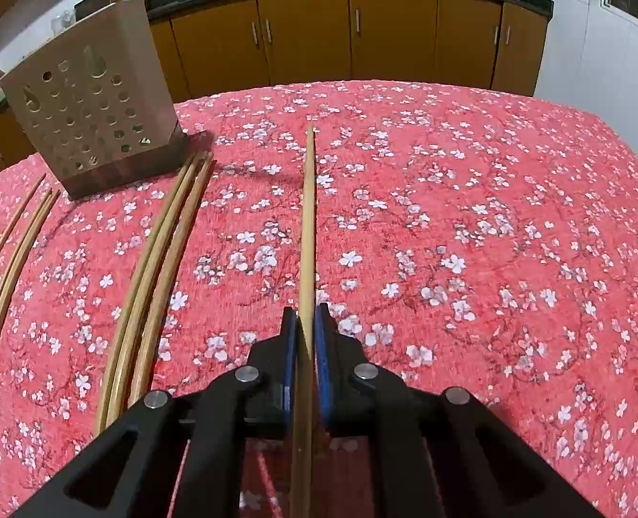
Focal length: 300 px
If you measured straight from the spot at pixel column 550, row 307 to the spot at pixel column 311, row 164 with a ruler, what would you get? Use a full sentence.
As the crow flies, the spot at pixel column 550, row 307 to the spot at pixel column 311, row 164 is 6.7 inches.
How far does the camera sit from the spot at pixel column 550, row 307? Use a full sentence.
Measured from the camera, the spot at pixel column 550, row 307 is 4.7 inches away.
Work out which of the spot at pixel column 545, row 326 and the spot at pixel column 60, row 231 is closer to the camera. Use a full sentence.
For the spot at pixel column 545, row 326 versus the spot at pixel column 60, row 231, closer to the camera is the spot at pixel column 545, row 326.
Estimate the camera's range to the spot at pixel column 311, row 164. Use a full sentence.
The range from the camera to the spot at pixel column 311, row 164 is 7.5 inches.
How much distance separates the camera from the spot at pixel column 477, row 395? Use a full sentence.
From the look of it, the spot at pixel column 477, row 395 is 4.0 inches from the camera.
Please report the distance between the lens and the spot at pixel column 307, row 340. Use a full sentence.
The distance between the lens and the spot at pixel column 307, row 340 is 4.6 inches.
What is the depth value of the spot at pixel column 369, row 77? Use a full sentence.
The spot at pixel column 369, row 77 is at a depth of 45.1 inches.
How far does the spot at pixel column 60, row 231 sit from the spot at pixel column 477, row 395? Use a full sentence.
Measured in 3D, the distance from the spot at pixel column 477, row 395 to the spot at pixel column 60, row 231 is 11.7 inches.
